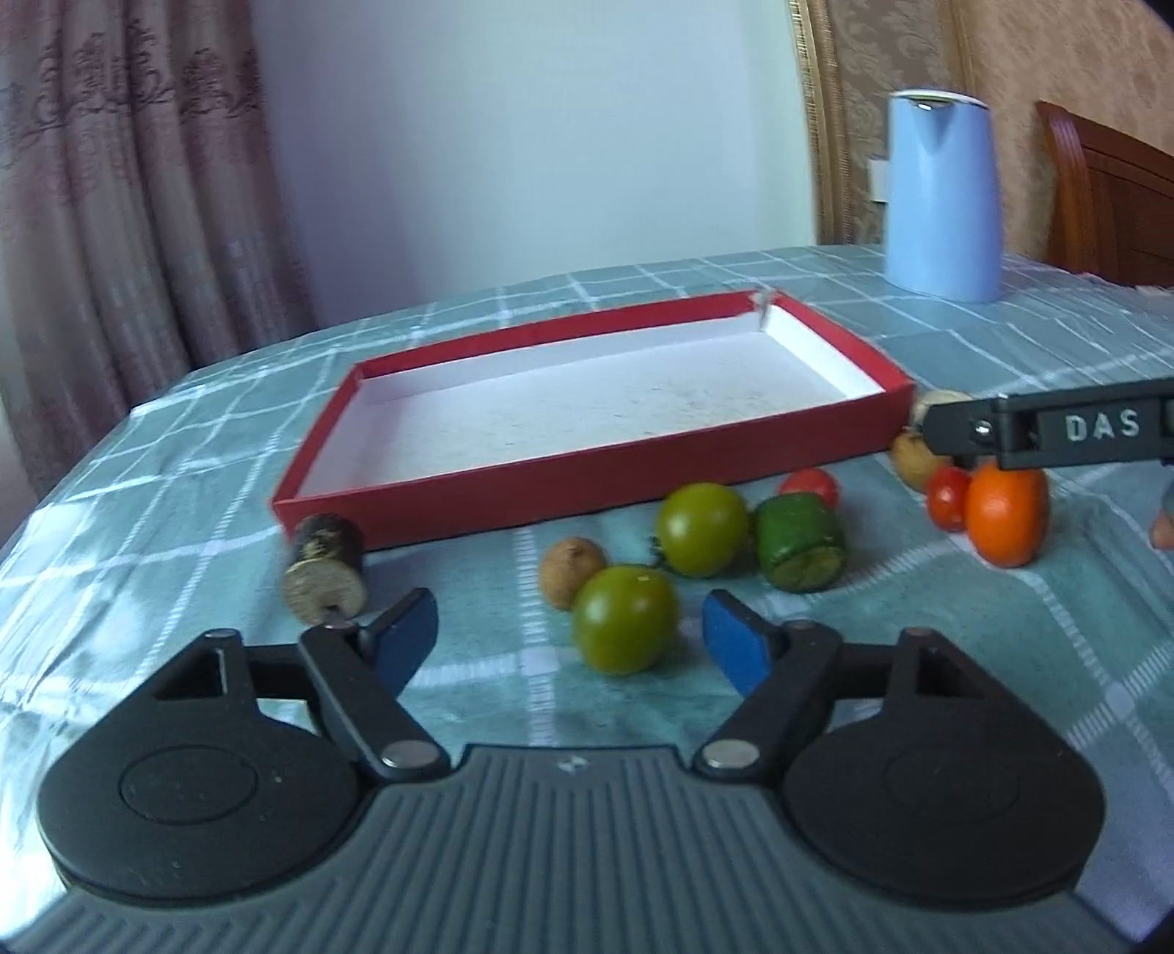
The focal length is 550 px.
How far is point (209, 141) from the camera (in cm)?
85.0
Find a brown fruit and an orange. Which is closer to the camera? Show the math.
Brown fruit: at (572, 561), depth ≈ 18.2 cm
Orange: at (1009, 508), depth ≈ 15.0 cm
Comparison: 15.0 < 18.2
Closer to the camera: orange
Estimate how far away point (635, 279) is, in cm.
60.9
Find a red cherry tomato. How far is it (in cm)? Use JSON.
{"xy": [805, 481], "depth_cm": 20.4}
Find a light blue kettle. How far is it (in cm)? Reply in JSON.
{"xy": [943, 216], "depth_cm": 42.6}
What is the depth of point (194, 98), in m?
0.781
